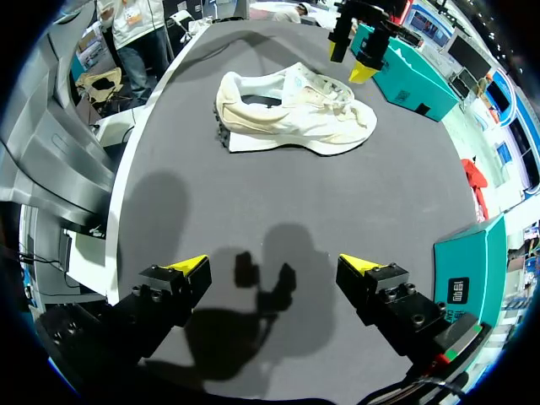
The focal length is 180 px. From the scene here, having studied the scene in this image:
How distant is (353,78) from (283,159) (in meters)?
0.17

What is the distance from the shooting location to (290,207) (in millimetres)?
263

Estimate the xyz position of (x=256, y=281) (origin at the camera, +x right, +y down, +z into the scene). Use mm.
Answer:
(-22, 118, 224)

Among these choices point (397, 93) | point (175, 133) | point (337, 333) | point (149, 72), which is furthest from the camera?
point (149, 72)

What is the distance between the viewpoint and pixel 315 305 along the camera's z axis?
0.708 ft

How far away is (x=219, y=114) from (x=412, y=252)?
1.338ft

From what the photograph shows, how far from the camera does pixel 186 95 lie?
0.34 meters

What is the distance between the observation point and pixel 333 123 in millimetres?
246

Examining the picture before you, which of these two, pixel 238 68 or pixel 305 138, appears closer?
pixel 305 138

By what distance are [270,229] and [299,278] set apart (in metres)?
0.08

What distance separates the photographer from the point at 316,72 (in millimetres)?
396

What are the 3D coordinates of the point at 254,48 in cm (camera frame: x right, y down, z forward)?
(-5.6, -46.6, 42.8)

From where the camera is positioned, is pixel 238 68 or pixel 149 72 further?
pixel 149 72

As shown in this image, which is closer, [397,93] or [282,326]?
[282,326]

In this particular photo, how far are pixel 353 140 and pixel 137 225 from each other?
39.1 cm

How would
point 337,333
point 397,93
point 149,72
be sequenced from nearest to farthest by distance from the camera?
point 337,333, point 397,93, point 149,72

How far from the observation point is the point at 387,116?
36.3cm

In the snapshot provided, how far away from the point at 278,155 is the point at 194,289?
24.5 centimetres

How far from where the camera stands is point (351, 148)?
0.29m

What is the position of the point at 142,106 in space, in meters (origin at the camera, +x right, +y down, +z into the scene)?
(-0.608, -0.413, 0.600)

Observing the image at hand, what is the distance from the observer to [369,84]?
0.41 metres

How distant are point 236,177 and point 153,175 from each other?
0.16 meters

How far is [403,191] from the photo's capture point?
289 mm
